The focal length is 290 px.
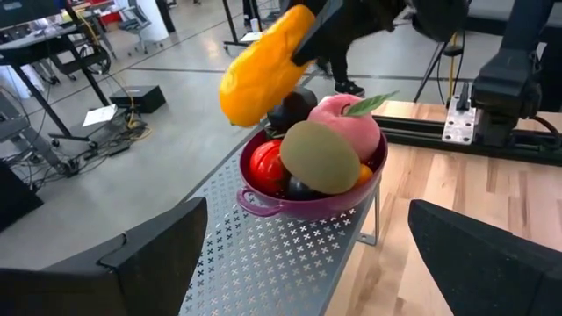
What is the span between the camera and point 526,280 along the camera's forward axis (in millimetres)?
62

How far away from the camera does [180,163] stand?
2.25 m

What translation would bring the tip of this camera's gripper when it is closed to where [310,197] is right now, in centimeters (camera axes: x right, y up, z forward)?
(1.4, -1.4, 14.4)

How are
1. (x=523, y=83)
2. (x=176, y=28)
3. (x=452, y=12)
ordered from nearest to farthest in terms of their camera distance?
(x=452, y=12) < (x=523, y=83) < (x=176, y=28)

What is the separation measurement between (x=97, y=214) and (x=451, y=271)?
7.646ft

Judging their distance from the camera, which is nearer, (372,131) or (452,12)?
(452,12)

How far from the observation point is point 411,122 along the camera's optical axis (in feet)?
2.03

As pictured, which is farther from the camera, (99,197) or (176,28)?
(176,28)

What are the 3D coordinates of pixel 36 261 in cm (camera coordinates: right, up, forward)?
(-150.9, -61.4, 171.9)

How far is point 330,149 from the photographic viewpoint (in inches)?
8.94

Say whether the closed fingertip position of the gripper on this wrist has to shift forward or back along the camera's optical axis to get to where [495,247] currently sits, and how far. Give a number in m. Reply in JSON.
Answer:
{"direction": "back", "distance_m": 0.041}

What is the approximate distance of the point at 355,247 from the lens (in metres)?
0.43

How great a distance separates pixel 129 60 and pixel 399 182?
5.50 m

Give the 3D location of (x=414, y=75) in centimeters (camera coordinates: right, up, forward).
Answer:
(123.3, 81.0, 267.3)

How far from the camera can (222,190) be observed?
0.38 meters

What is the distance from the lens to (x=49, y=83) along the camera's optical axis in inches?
163.43

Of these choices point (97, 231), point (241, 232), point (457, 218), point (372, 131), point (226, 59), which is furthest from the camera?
point (226, 59)

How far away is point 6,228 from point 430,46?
4.16m

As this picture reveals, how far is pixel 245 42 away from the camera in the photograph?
4036 millimetres

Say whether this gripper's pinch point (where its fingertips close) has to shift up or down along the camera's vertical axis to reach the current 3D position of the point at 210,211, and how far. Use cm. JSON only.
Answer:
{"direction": "down", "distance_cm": 4.3}

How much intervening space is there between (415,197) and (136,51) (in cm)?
593.2

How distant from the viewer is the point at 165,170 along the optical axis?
221.5cm

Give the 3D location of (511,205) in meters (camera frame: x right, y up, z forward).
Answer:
(0.348, -0.069, 0.430)

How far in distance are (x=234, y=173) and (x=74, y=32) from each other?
283.7cm

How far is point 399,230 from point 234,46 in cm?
453.9

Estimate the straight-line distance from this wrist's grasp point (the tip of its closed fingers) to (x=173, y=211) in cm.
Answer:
4.9

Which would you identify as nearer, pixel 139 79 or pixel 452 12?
pixel 452 12
